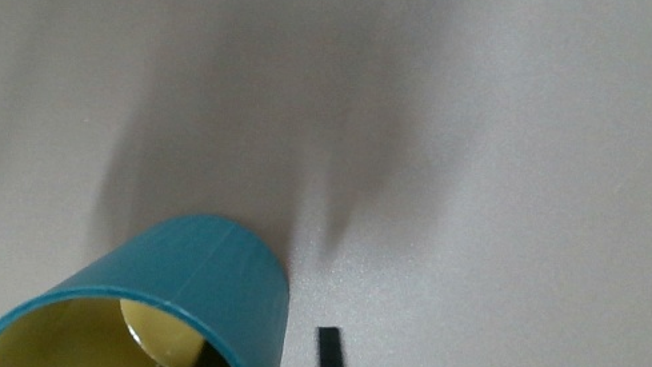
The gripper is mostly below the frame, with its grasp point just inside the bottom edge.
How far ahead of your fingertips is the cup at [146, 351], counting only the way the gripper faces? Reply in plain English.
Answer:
The along-axis distance from the fingertips to the cup at [146, 351] works out to 4.5 cm.
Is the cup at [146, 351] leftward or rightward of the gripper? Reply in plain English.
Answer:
The lateral correction needed for the cup at [146, 351] is to the left.
